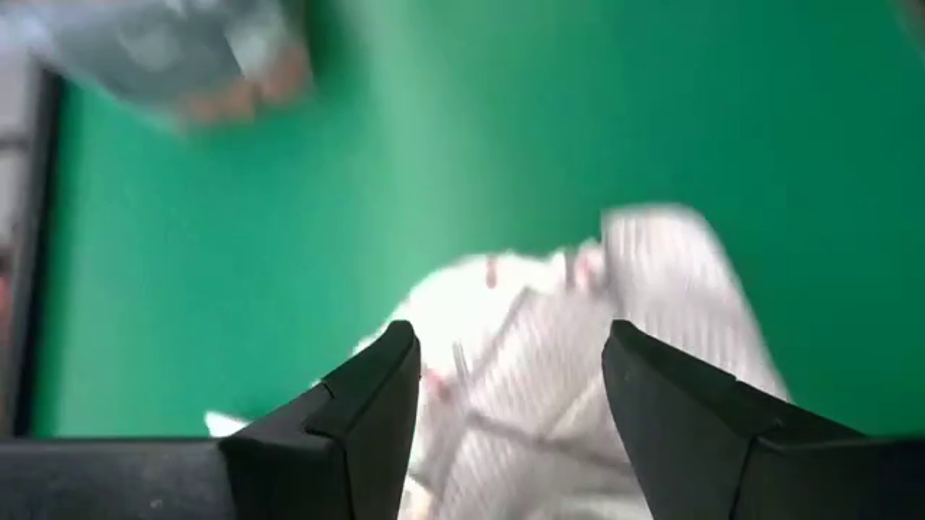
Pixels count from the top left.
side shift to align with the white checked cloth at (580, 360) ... right 5 centimetres
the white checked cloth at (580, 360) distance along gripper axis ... 13 centimetres
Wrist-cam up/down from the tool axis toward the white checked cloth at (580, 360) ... down
